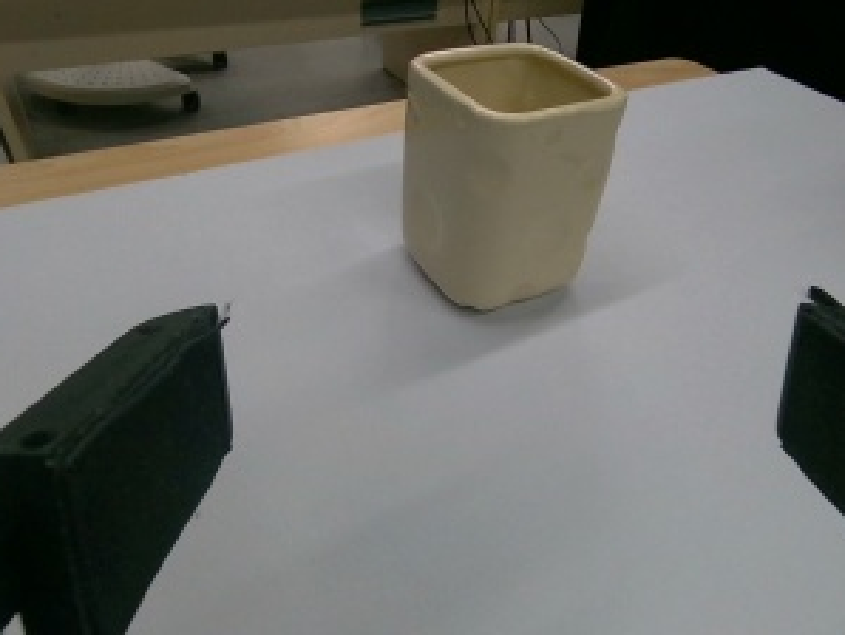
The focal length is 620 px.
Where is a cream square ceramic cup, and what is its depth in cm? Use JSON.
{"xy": [477, 228], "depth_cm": 27.3}
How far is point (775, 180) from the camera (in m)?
0.456
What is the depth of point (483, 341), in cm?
29.6
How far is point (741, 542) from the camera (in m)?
0.224
